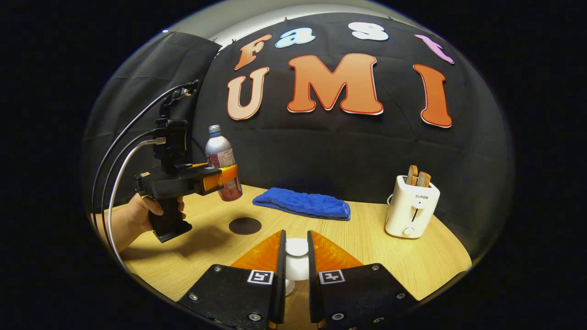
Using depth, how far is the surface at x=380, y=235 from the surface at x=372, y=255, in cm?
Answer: about 9.9 centimeters
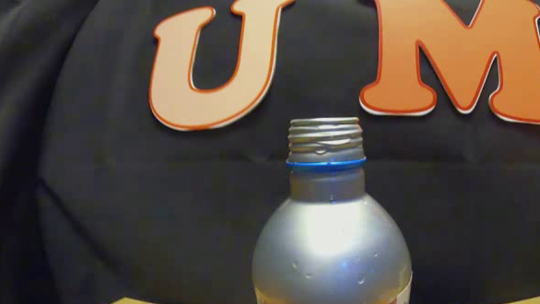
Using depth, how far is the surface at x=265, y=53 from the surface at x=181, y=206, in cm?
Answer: about 31.1 centimeters
